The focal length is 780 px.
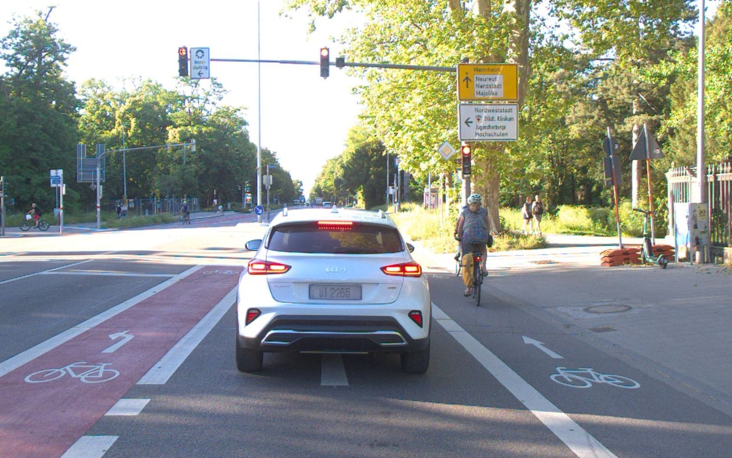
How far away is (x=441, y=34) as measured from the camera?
23984mm

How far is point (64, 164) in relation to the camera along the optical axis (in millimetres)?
64305

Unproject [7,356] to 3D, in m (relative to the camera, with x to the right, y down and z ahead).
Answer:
(-3.66, 1.24, 7.95)

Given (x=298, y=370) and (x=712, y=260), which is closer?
(x=298, y=370)

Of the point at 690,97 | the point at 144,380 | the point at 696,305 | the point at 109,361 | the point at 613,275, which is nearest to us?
the point at 144,380

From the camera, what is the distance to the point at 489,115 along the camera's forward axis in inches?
905

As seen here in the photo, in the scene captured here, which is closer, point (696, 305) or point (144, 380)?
point (144, 380)

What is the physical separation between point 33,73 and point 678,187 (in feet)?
181

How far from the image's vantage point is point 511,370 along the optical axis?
757 centimetres

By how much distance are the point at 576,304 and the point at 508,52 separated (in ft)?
49.2

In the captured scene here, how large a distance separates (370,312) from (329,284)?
1.38 feet

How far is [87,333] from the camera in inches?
364

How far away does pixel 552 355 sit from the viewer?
844cm

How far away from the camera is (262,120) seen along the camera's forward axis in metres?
48.6

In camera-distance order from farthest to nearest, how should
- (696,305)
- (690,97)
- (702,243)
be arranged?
1. (690,97)
2. (702,243)
3. (696,305)

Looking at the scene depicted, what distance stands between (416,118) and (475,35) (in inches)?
136

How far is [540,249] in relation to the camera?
974 inches

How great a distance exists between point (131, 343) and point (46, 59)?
6484cm

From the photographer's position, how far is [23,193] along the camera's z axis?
2380 inches

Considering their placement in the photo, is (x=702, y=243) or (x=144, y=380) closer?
(x=144, y=380)

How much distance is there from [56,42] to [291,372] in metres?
62.2

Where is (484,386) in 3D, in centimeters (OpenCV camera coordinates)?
(102, 130, 686)

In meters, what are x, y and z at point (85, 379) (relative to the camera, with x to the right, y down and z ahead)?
(-2.48, 1.27, 6.88)
